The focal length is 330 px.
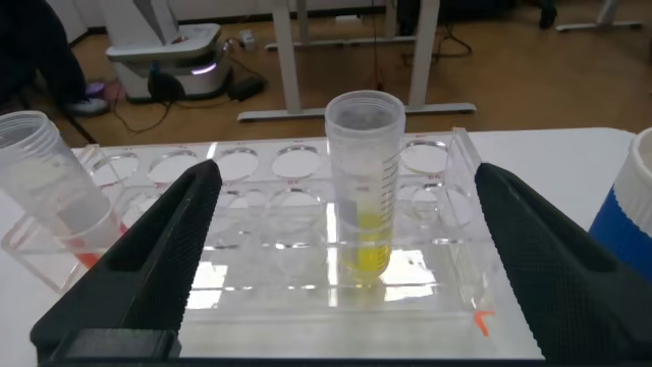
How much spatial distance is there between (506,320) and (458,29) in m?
2.727

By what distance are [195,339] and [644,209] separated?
0.764 feet

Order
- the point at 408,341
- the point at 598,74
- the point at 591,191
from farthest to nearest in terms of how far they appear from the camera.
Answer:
the point at 598,74
the point at 591,191
the point at 408,341

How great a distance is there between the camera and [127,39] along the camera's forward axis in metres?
1.726

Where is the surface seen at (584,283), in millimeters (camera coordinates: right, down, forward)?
(63, 23, 79)

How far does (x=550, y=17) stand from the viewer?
88.13 inches

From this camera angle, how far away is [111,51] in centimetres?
173.7

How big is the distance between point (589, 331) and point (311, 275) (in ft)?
0.499

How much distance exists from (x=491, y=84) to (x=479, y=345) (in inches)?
76.81

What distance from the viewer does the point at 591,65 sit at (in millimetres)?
1892

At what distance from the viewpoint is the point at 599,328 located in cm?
7.7

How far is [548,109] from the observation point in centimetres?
159.8

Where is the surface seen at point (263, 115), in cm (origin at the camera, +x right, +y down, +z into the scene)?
(-30.1, -35.8, 166.2)

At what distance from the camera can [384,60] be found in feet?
6.974

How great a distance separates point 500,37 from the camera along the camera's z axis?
7.457ft

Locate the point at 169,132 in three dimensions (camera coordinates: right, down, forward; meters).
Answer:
(-0.772, -0.277, 1.657)

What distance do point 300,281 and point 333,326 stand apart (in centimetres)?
3.5

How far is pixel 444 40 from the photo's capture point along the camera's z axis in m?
2.293

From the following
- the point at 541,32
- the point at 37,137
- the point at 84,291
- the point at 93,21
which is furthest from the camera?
the point at 93,21

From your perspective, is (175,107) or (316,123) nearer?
(316,123)

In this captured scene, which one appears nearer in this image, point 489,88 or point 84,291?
point 84,291

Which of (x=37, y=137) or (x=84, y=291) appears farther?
(x=37, y=137)

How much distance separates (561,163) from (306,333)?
25.2 cm
